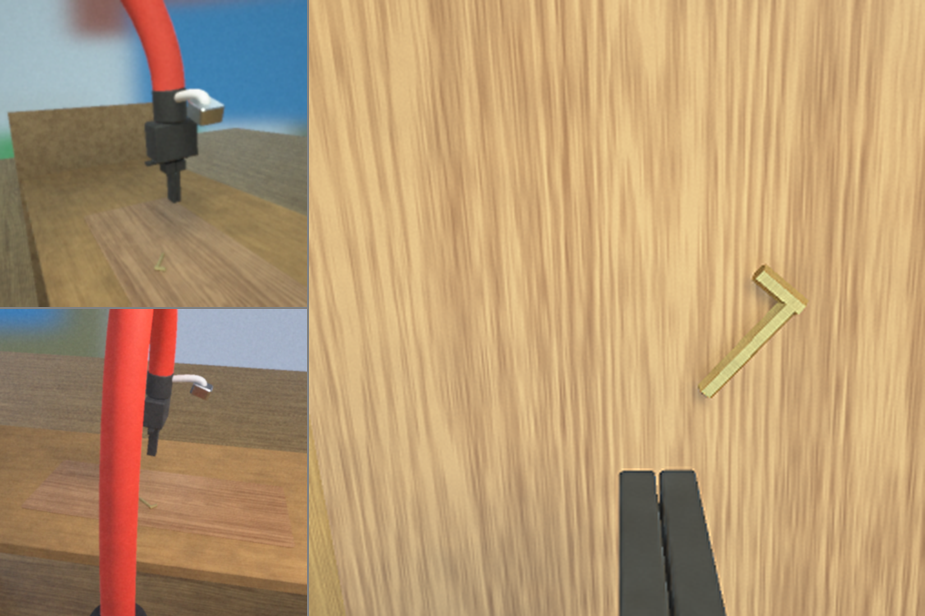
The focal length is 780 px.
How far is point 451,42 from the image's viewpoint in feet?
0.824

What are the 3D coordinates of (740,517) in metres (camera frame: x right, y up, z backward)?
(0.048, -0.080, -0.299)

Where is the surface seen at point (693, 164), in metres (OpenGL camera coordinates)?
(0.025, 0.048, -0.259)

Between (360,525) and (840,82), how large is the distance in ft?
0.801

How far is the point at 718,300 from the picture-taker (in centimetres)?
27.3

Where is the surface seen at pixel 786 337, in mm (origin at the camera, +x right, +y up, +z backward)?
(60, -10, -275)

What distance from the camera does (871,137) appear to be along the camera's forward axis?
25.2cm

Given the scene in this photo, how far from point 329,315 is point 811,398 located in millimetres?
178

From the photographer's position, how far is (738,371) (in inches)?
11.04

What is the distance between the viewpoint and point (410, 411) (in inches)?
11.57

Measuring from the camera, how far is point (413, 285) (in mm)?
278

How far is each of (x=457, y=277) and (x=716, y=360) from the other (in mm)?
98

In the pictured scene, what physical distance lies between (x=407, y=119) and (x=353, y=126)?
0.019 meters

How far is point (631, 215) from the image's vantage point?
26.5cm

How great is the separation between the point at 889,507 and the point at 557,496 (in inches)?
4.97

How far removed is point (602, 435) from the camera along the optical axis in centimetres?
29.2

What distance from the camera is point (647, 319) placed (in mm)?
276
